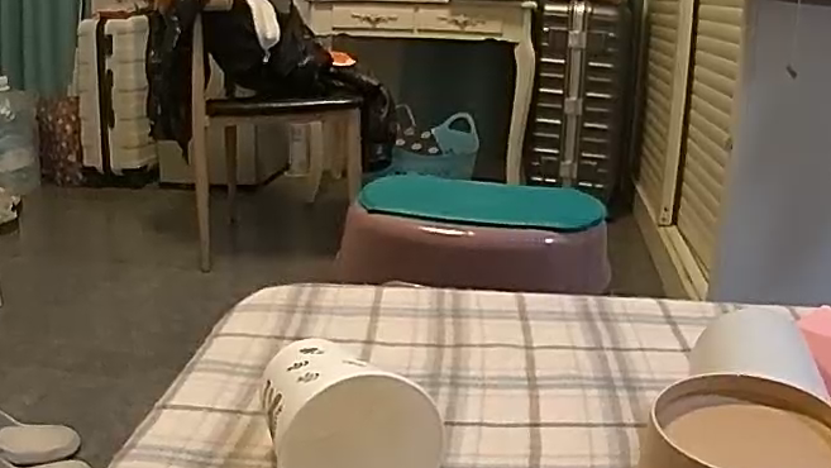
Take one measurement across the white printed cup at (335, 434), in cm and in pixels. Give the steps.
Actual span ≈ 7.2 cm
Edge pixels: (271, 447), (440, 415)
Span in pixels = sqrt((440 - 271)^2 + (447 - 415)^2) = 172 px
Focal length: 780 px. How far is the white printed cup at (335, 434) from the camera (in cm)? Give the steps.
Depth = focal length * actual span / span in pixels = 780 * 7.2 / 172 = 32.7 cm
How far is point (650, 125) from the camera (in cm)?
244.8
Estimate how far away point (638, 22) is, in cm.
246.0
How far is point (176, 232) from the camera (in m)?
2.299
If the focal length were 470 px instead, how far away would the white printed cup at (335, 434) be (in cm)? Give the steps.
Depth = focal length * actual span / span in pixels = 470 * 7.2 / 172 = 19.7 cm
